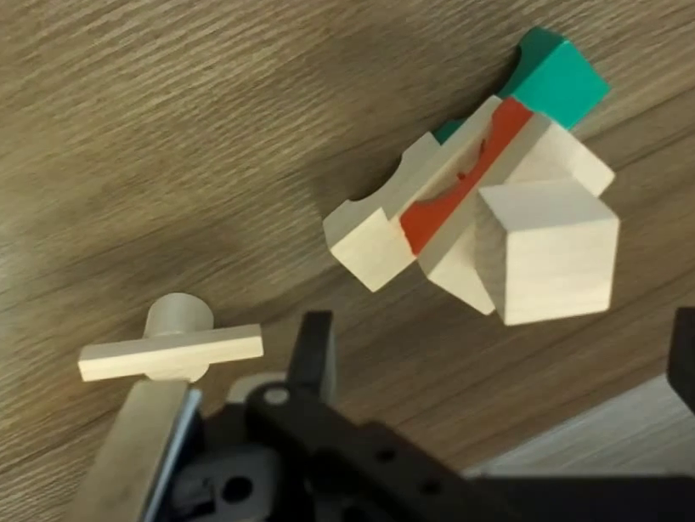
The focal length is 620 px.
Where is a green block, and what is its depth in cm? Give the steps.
Location: (556, 82)
Endpoints: (519, 60), (600, 99)
Span in pixels = sqrt((600 - 519)^2 + (99 - 60)^2) = 90 px
Actual span: about 3.5 cm
Distance from the camera = focal length * actual span / span in pixels = 620 * 3.5 / 90 = 24.1 cm
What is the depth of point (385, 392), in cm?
33.7
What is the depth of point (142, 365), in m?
0.246
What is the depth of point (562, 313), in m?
0.175
